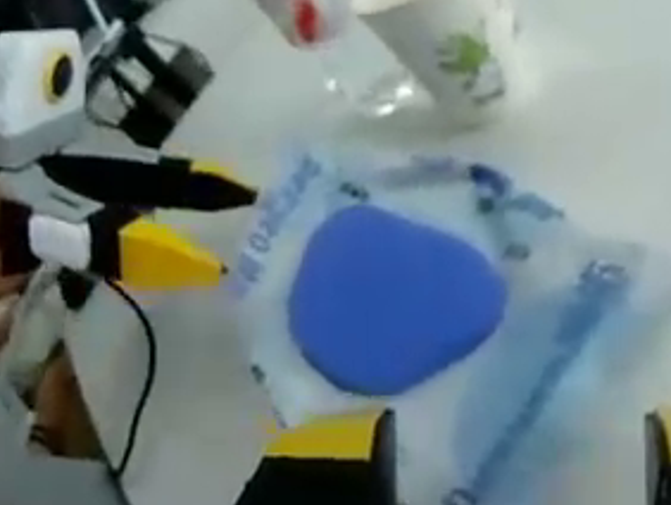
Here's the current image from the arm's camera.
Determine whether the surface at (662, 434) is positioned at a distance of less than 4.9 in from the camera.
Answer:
yes
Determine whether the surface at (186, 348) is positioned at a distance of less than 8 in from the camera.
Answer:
no
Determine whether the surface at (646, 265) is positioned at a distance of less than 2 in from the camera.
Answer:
no
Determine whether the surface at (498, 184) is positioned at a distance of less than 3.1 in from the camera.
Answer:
no
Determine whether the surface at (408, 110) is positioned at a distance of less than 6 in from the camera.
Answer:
no
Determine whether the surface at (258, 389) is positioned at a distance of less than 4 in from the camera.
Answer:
no
